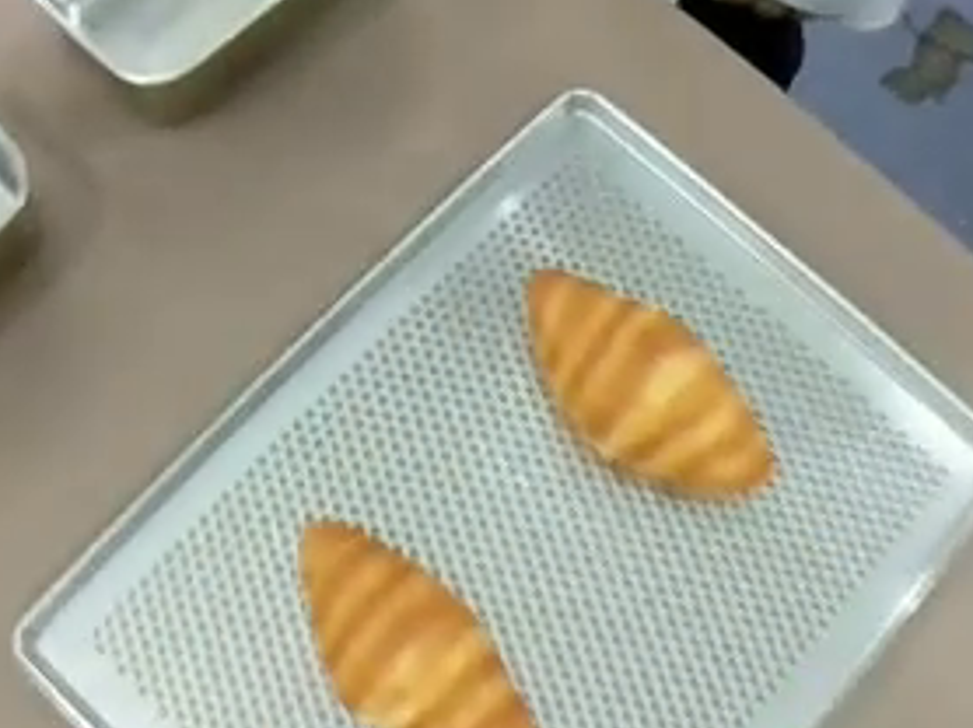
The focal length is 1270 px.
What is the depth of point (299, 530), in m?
0.569
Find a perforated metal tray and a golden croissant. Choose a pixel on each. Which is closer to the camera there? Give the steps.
Perforated metal tray: at (677, 638), depth ≈ 59.6 cm
Golden croissant: at (414, 666), depth ≈ 53.0 cm
Comparison: 53.0 < 59.6
Closer: golden croissant
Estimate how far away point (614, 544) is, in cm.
60.4
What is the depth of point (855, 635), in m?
0.606
